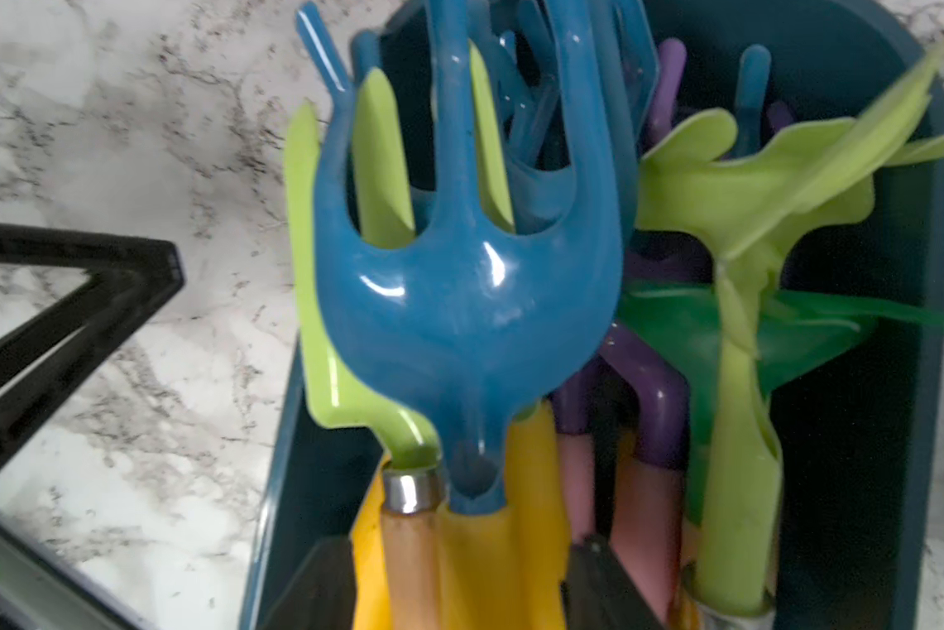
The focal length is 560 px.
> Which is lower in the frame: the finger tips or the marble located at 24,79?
The finger tips are lower in the frame.
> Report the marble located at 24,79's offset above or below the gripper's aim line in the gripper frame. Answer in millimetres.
The gripper should go 34 millimetres up.
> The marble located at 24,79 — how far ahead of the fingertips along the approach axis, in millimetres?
I'd say 249 millimetres.
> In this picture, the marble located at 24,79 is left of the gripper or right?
Pretty sure it's left.
